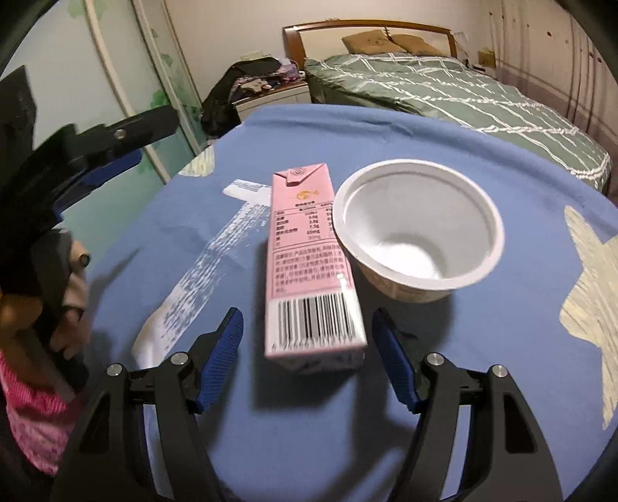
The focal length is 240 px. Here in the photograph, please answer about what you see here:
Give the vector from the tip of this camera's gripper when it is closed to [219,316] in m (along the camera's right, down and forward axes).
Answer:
(-0.062, 0.008, 0.025)

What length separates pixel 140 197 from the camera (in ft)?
1.999

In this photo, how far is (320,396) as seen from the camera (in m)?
0.113

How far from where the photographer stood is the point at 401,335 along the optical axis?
88 millimetres

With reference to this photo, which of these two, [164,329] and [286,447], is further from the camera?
[164,329]

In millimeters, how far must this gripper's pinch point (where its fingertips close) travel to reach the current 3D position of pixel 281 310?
39

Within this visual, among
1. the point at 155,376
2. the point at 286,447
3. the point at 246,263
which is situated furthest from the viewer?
the point at 246,263

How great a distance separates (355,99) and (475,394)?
4.293 ft

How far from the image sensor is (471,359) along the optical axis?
0.104 m

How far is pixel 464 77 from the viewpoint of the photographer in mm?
1131

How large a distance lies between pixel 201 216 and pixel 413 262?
204mm

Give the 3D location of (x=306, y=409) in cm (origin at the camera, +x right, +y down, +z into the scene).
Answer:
(0.0, 8.5, 10.9)

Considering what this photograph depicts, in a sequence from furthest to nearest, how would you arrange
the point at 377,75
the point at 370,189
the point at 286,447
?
the point at 377,75
the point at 370,189
the point at 286,447

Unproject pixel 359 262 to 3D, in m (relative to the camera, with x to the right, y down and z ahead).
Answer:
(0.023, 0.004, 0.101)

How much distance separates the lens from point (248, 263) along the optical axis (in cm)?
17.8

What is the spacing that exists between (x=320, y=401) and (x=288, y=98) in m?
1.928

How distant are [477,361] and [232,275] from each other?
0.179 m

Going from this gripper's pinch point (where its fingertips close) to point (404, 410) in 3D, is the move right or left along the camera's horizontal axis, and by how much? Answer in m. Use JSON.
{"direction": "right", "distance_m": 0.051}

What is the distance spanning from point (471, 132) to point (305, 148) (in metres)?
0.210

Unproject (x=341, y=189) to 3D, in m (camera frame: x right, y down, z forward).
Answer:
(0.019, -0.036, 0.130)

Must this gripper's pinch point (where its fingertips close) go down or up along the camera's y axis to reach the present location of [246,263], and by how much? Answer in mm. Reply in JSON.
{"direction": "up", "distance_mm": 28}

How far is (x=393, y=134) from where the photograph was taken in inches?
9.74

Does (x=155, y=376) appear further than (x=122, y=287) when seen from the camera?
No

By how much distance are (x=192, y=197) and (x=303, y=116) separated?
197 mm

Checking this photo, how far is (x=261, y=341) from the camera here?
0.139 metres

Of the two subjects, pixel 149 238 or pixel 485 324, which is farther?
pixel 149 238

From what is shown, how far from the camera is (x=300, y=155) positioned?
0.258 m
